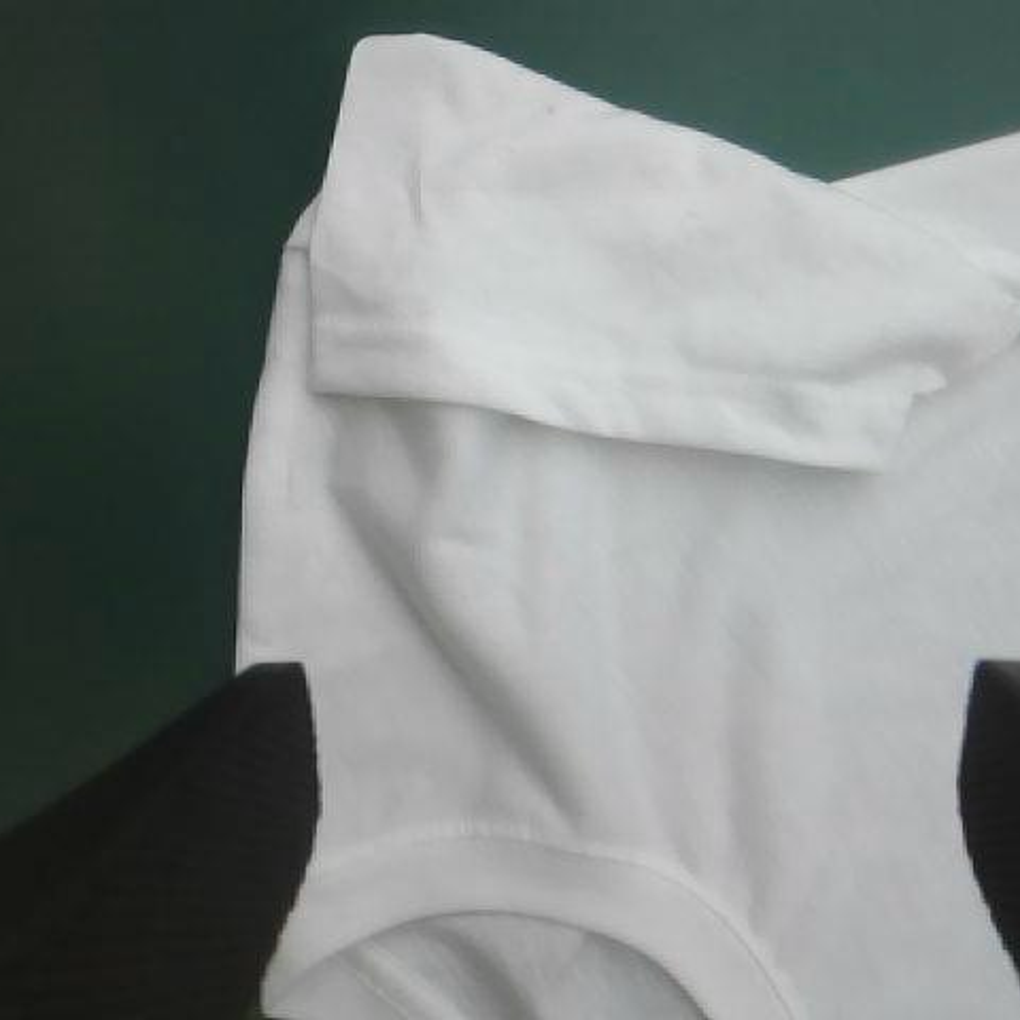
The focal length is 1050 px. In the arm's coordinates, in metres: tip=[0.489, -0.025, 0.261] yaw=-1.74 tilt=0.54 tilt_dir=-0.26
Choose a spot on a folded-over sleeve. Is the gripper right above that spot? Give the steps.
Folded-over sleeve: at (623, 317)
Where the gripper would land: (613, 677)
Gap right in the image ≈ 0.005 m
Gap up in the image ≈ 0.105 m
Image right, in the arm's axes = (cos(yaw), sin(yaw)) = (cos(-1.74), sin(-1.74)) = (-0.168, -0.986)
Image up, in the arm's axes = (-sin(yaw), cos(yaw)) = (0.986, -0.168)
Move = gap right · image right + gap up · image up = 0.005 · (-0.168, -0.986) + 0.105 · (0.986, -0.168) = (0.103, -0.023) m
Goal = tip + move = (0.489, -0.025) + (0.103, -0.023) = (0.592, -0.048) m
Distance to move = √(0.103² + (-0.023)²) = 0.106 m
Lined up (within 0.02 m)? 0.106 ≥ 0.02, so no
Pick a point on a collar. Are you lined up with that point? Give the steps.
Collar: at (542, 893)
Where the gripper would land: (613, 677)
Gap right in the image ≈ -0.021 m
Gap up in the image ≈ -0.057 m
Image right, in the arm's axes = (cos(yaw), sin(yaw)) = (cos(-1.74), sin(-1.74)) = (-0.168, -0.986)
Image up, in the arm's axes = (-sin(yaw), cos(yaw)) = (0.986, -0.168)
Move = gap right · image right + gap up · image up = -0.021 · (-0.168, -0.986) + (-0.057) · (0.986, -0.168) = (-0.053, 0.030) m
Goal = tip + move = (0.489, -0.025) + (-0.053, 0.030) = (0.436, 0.005) m
Distance to move = √((-0.053)² + 0.030²) = 0.061 m
Lined up (within 0.02 m)? 0.061 ≥ 0.02, so no
